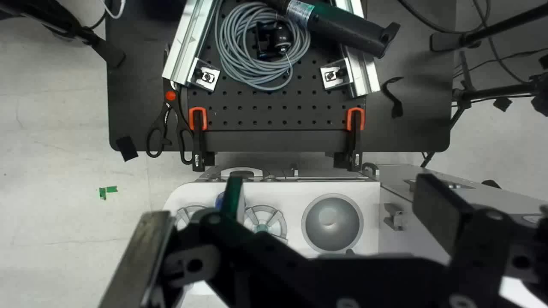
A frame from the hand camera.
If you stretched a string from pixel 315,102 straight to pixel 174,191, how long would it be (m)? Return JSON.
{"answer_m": 0.452}
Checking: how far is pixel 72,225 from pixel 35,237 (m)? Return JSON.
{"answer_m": 0.153}
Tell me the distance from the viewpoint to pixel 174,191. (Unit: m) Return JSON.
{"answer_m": 0.806}
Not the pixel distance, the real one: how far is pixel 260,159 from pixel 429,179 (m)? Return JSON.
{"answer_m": 1.112}
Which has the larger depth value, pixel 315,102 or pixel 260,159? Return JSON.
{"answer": "pixel 260,159"}
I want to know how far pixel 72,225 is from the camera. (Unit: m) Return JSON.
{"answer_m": 1.237}
